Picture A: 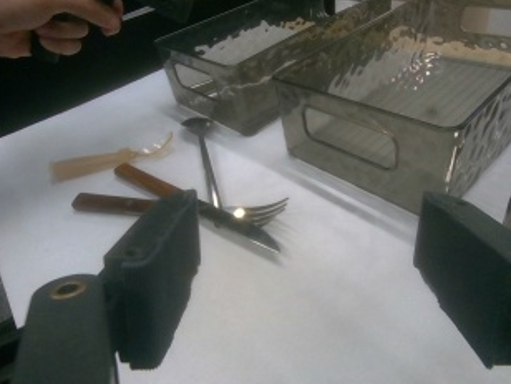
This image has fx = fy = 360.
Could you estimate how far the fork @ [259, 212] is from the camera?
28.1 centimetres
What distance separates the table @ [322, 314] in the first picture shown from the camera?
20.9 centimetres
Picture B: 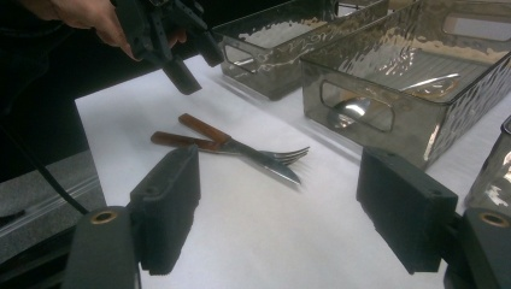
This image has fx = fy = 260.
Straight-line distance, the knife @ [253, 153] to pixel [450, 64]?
32.1 centimetres
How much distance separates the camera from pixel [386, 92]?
21.7 centimetres
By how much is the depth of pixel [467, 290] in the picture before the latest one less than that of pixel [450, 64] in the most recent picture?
29.5 centimetres
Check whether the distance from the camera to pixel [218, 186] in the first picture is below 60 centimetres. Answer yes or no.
yes
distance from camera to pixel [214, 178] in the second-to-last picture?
32.5 centimetres
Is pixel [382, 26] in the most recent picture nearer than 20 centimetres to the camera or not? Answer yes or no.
no
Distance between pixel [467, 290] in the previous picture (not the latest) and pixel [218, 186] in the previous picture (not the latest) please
25.8 centimetres
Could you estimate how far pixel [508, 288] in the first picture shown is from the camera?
6.5 centimetres
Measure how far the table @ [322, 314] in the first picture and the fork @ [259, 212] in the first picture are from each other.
9.8 centimetres
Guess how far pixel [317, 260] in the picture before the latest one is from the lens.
24.0 centimetres
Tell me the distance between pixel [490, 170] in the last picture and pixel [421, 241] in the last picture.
16.1 centimetres
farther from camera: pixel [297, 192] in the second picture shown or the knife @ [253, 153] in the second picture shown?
the knife @ [253, 153] in the second picture shown
